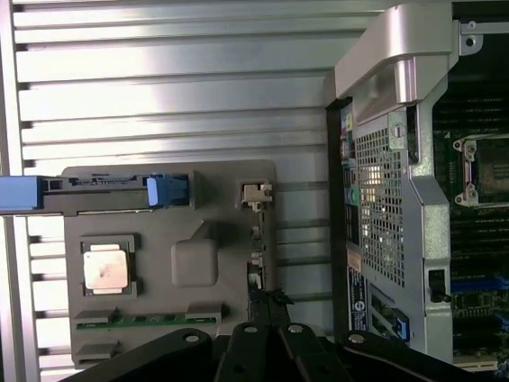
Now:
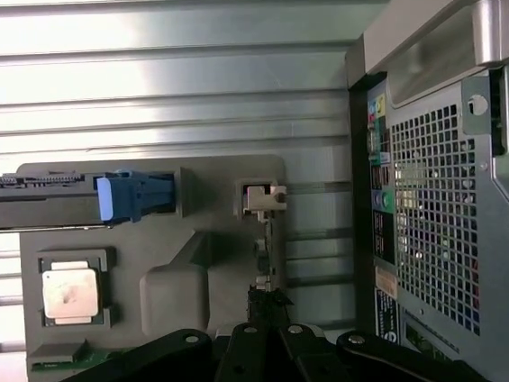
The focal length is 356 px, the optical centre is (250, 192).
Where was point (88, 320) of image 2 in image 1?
[119, 290]
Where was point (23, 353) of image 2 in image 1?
[66, 318]
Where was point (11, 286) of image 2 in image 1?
[55, 265]
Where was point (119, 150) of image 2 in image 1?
[142, 155]
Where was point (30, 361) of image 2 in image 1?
[74, 322]
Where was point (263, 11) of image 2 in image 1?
[258, 44]
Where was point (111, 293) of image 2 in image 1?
[136, 270]
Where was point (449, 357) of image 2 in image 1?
[390, 308]
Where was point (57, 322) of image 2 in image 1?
[95, 292]
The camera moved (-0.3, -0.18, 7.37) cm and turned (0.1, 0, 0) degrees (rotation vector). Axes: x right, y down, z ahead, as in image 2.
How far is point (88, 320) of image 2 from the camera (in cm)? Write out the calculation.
In image 1: (119, 290)
Lens distortion: small
Corrected for the turn = (119, 290) rotated by (-0.1, 0, 0) degrees = (119, 291)
Shift in x = 119 − 88 = 31 px
Pixels from centre = 119 − 250 = -131 px
Depth = (focal length × move right − pixels from centre × move ahead) / shift = (356 × (-0.3) − (-131) × 7.37) / 31 = (-106.8 − (-965.47)) / 31 = 858.67 / 31 = 27.7 cm
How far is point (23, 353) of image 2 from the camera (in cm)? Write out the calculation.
In image 1: (66, 318)
Lens distortion: small
Corrected for the turn = (66, 318) rotated by (-0.1, 0, 0) degrees = (66, 319)
Shift in x = 66 − 23 = 43 px
Pixels from centre = 66 − 250 = -184 px
Depth = (focal length × move right − pixels from centre × move ahead) / shift = (356 × (-0.3) − (-184) × 7.37) / 43 = (-106.8 − (-1356.08)) / 43 = 1249.28 / 43 = 29.1 cm
